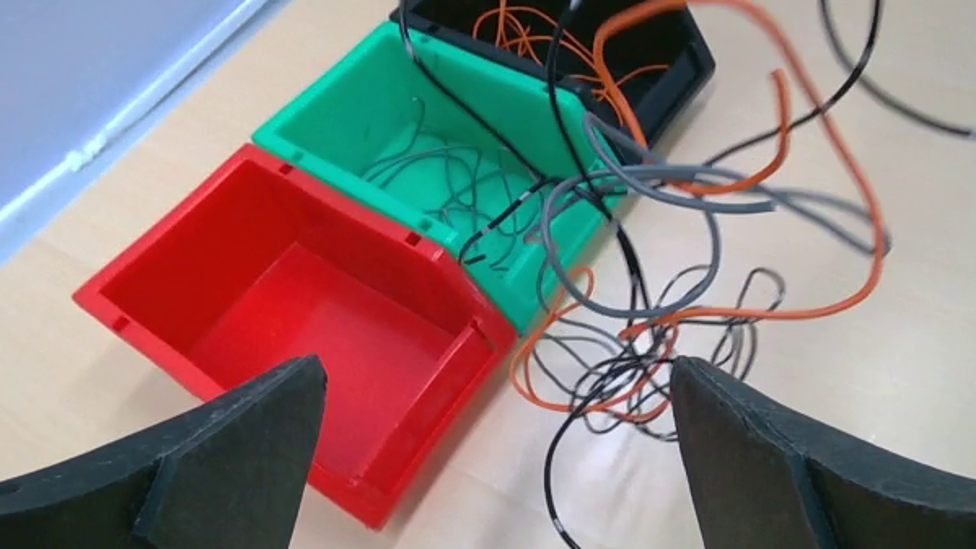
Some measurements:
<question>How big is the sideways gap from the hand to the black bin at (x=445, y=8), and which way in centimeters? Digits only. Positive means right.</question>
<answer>-4.4</answer>
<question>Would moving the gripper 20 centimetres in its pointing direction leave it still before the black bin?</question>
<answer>yes</answer>
